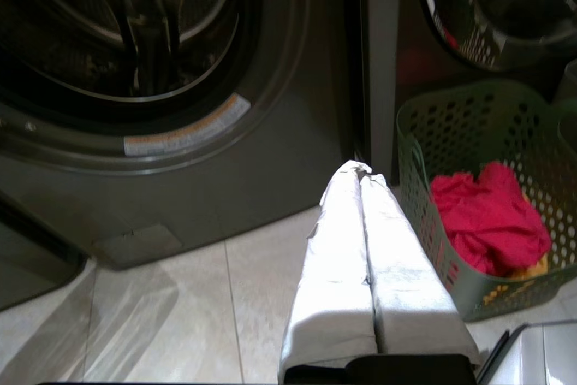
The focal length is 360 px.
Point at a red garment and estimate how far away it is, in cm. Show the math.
Location: (492, 220)
Edge pixels: (477, 182), (511, 270)
Span in pixels = √((511 - 477)² + (270 - 182)²) = 94 px
Actual span ≈ 17.0 cm
Depth = focal length × actual span / span in pixels = 360 × 17.0 / 94 = 65.1 cm
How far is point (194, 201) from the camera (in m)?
0.746
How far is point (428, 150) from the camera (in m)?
0.782
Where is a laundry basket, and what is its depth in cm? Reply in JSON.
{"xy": [472, 124], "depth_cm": 75.0}
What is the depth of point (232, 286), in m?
0.820
